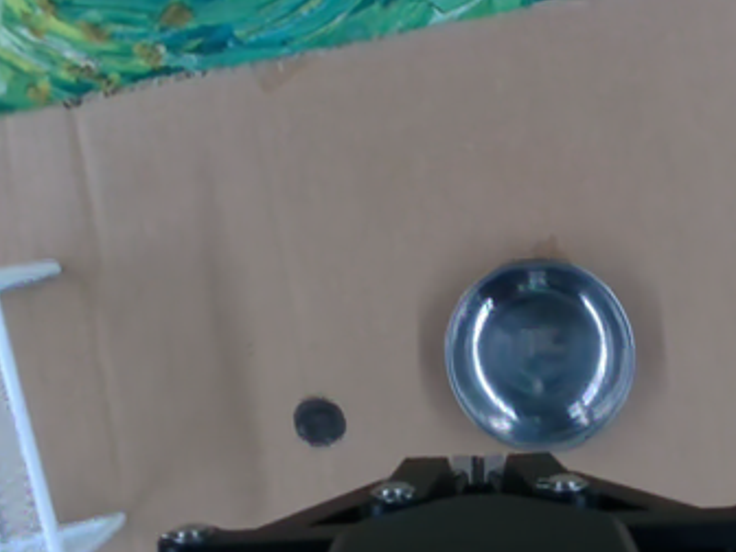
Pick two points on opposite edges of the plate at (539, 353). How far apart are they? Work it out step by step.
Physical size ≈ 7.9 cm
Opposite edges: (445, 354), (634, 354)
Size in the image = 634 − 445 = 189 px
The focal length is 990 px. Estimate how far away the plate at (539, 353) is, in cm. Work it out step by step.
Distance = focal length × physical size ÷ size in the image = 990 × 7.9 ÷ 189 = 41.4 cm
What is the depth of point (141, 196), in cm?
43.5
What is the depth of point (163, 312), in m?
0.434
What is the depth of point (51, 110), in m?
0.438
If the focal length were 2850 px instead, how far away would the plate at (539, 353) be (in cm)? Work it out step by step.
Distance = focal length × physical size ÷ size in the image = 2850 × 7.9 ÷ 189 = 119.1 cm
